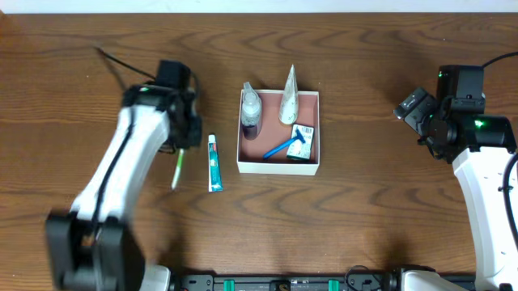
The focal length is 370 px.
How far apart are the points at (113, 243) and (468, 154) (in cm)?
44.8
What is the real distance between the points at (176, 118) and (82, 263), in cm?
24.5
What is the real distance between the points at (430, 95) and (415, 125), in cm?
5.9
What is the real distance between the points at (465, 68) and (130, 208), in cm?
50.7
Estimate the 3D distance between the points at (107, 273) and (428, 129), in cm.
53.1
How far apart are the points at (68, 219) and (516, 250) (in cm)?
50.7
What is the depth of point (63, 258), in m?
0.43
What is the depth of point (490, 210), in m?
0.44
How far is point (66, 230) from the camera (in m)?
0.41
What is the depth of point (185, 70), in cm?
65.8
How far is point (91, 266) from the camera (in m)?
0.45
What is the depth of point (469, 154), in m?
0.48
